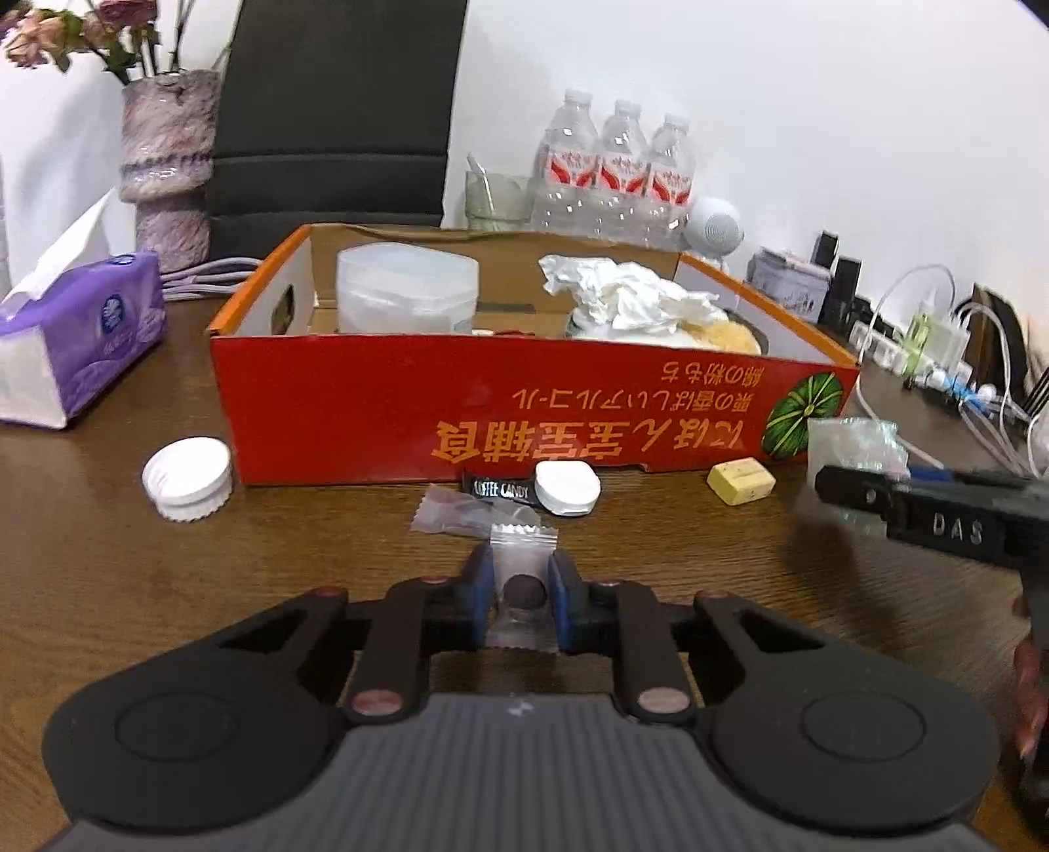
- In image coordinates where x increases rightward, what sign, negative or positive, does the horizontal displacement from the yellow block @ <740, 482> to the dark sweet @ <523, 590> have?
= negative
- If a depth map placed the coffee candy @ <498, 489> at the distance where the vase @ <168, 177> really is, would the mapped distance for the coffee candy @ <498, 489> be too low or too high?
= too high
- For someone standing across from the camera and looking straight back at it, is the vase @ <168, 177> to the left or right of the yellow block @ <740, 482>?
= right
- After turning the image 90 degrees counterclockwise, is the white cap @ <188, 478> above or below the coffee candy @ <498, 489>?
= below
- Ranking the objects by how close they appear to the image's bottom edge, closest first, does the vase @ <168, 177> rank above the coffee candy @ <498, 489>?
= no
